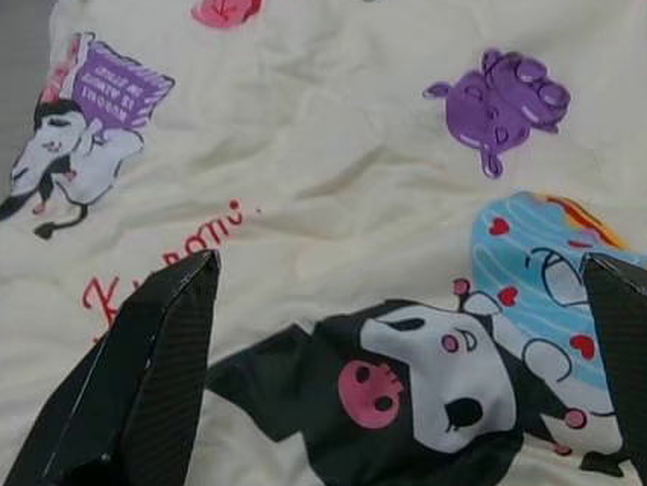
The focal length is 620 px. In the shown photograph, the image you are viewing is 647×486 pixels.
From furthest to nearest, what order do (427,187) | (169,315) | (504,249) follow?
1. (427,187)
2. (504,249)
3. (169,315)

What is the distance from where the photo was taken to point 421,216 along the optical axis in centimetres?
42.5

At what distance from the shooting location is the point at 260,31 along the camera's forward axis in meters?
0.547

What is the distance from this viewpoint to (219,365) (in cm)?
37.4

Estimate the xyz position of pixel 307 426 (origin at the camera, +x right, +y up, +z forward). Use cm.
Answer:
(-0.8, -10.0, 35.2)

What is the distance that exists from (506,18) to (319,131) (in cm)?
19.1

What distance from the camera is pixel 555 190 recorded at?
0.424 metres

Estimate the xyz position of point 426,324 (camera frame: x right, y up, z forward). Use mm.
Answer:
(58, -45, 353)

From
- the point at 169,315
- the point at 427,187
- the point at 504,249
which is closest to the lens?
the point at 169,315

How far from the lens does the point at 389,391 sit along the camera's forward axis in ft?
1.158

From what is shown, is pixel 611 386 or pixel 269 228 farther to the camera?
pixel 269 228

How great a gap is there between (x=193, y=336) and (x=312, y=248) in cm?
33.2

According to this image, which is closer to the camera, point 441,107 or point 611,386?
point 611,386

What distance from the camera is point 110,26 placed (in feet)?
1.979

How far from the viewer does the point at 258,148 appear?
19.03 inches

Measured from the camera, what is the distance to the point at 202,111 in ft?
1.674

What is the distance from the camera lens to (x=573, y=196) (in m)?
0.419

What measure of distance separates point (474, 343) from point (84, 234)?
0.297m

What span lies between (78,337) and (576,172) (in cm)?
36.0

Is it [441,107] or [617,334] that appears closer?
[617,334]

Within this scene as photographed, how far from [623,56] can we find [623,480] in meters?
0.320

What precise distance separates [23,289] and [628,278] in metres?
0.447

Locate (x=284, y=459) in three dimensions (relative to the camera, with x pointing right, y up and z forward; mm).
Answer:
(-20, -116, 348)
